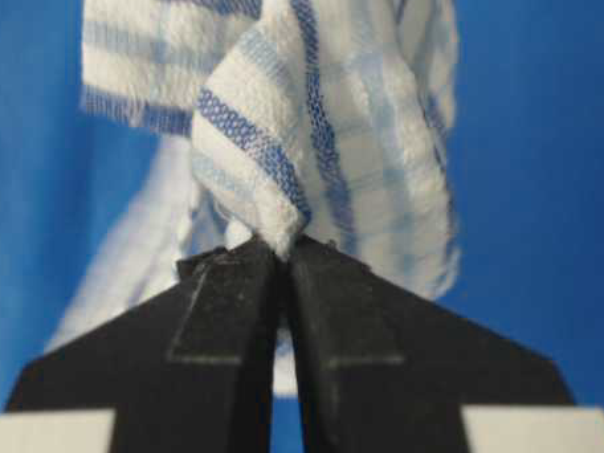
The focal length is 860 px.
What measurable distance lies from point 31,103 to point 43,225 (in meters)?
0.054

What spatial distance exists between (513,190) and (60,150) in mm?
194

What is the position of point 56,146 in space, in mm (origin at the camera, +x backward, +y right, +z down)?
(-367, -106, -34)

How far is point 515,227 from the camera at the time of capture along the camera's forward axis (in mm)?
365

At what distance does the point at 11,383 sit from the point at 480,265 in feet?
0.648

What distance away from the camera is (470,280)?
359 millimetres

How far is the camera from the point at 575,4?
382 mm

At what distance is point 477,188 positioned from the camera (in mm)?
369

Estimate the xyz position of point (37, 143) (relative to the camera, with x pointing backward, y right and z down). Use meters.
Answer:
(-0.367, -0.114, -0.036)

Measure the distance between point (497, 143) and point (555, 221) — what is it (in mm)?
41

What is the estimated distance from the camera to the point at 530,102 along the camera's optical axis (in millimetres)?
378

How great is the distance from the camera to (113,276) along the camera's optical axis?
35.3 centimetres

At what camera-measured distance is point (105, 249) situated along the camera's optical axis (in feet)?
1.173

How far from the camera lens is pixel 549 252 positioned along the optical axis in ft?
1.192
